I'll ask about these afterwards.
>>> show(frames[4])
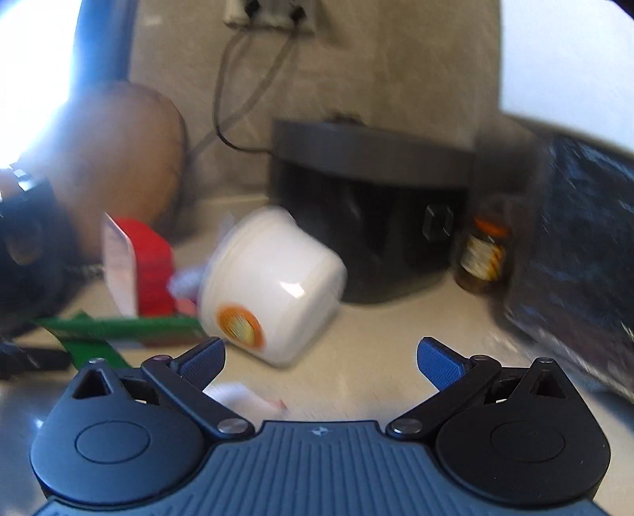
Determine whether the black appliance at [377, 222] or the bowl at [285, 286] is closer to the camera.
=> the bowl
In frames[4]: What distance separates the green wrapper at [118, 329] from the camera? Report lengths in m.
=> roughly 0.234m
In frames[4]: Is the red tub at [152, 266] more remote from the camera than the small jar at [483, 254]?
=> no
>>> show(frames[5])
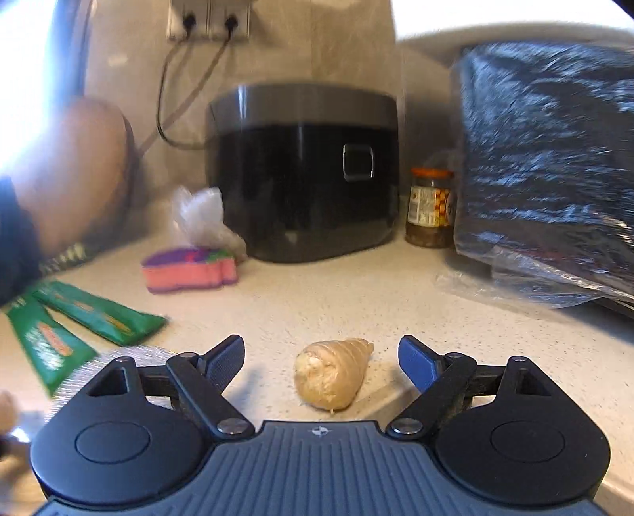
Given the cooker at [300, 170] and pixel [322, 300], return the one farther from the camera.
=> the cooker at [300, 170]
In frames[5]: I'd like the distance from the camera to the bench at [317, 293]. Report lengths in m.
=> roughly 0.285m
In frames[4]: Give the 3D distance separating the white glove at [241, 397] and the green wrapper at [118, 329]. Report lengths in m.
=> roughly 0.139m
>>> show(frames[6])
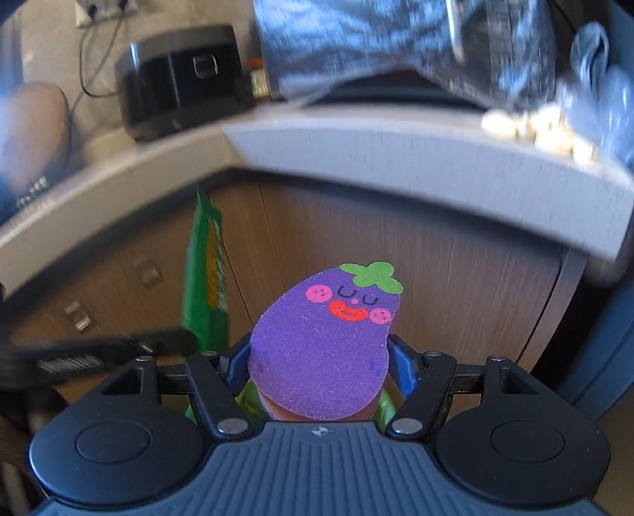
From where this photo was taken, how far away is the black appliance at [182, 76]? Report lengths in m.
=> roughly 0.432m
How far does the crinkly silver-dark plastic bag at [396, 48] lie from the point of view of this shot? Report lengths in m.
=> roughly 0.278m
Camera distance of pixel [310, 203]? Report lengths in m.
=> roughly 0.324m
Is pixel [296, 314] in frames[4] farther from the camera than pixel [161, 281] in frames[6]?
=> no
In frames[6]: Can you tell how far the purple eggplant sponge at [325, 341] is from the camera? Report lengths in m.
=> roughly 0.118m
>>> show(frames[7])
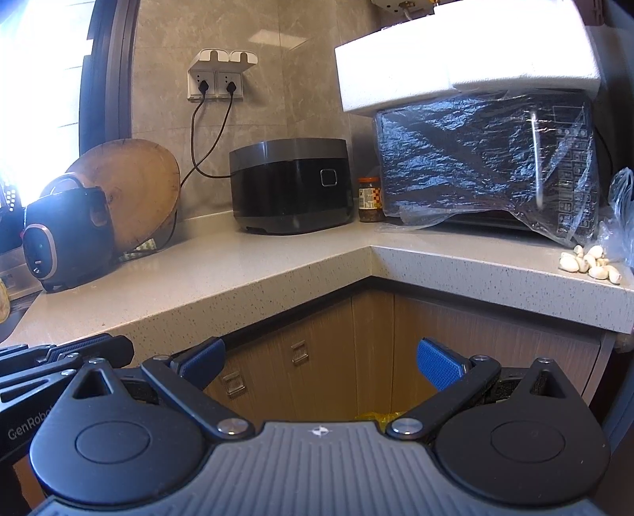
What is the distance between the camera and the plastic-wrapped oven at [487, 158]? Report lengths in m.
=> roughly 0.427m
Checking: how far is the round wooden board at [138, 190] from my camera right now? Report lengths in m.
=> roughly 0.650m
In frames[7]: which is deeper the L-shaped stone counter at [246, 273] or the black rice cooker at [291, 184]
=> the black rice cooker
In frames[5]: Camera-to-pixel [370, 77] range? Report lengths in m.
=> roughly 0.514m
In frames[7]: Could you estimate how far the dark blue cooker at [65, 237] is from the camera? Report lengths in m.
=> roughly 0.399m
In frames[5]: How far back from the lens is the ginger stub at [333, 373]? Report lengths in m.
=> roughly 0.138m
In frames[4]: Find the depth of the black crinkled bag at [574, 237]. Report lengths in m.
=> roughly 0.226m
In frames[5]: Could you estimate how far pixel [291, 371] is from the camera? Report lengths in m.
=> roughly 0.181m
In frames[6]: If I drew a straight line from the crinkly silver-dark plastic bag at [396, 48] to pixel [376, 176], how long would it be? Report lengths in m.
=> roughly 0.200m
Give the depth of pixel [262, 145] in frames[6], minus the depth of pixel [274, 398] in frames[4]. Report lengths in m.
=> 0.050m
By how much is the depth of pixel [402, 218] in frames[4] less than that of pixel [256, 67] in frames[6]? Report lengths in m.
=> 0.193m
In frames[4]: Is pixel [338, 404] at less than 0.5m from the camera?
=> yes
